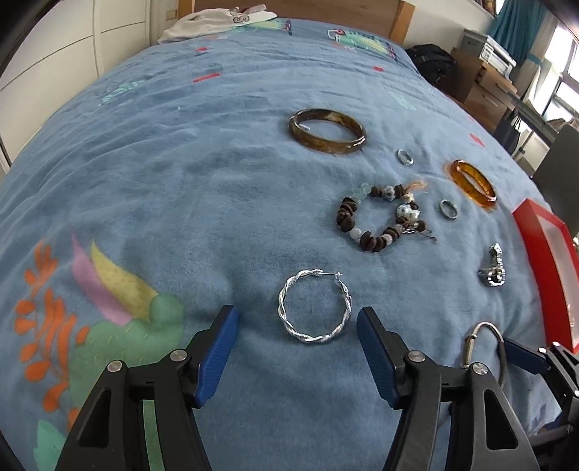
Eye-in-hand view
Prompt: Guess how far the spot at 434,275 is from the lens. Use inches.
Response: The depth is 5.3 inches.

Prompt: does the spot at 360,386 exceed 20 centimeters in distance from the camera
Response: no

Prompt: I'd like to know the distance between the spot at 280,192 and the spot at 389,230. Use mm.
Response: Around 79 millimeters.

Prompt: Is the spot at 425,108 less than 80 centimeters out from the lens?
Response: yes

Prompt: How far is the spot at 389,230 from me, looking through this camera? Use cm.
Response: About 14.8 centimeters.

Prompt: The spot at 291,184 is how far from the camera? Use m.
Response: The camera is 0.159 meters from the spot at 291,184.

